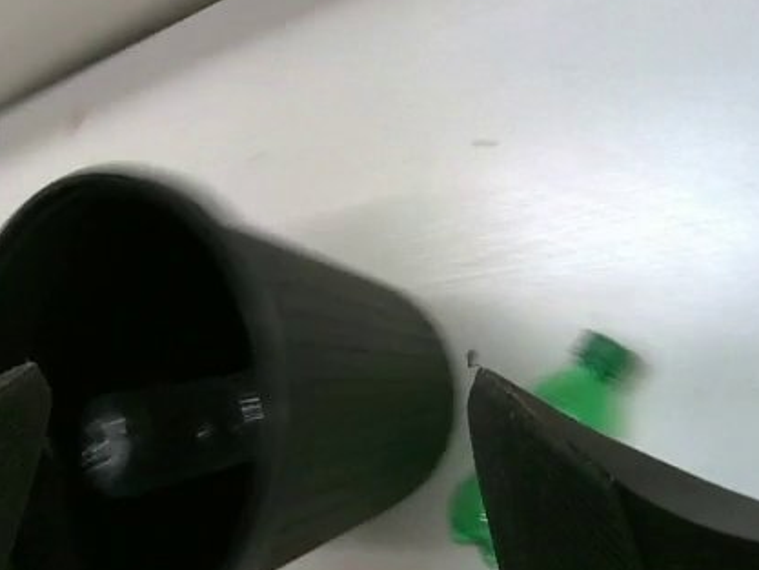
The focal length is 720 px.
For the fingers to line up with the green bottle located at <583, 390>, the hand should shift 18.8 cm to the right.
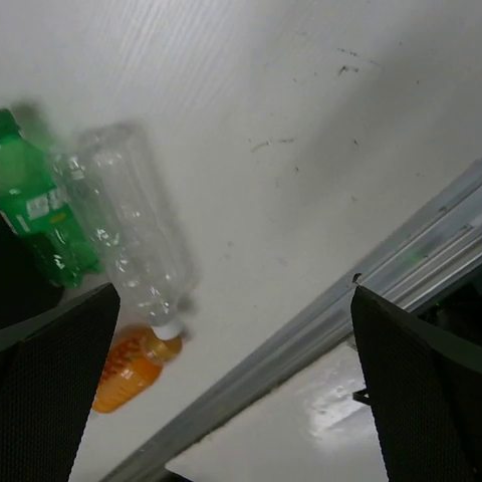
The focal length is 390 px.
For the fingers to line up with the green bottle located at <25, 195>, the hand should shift 17.3 cm to the left.
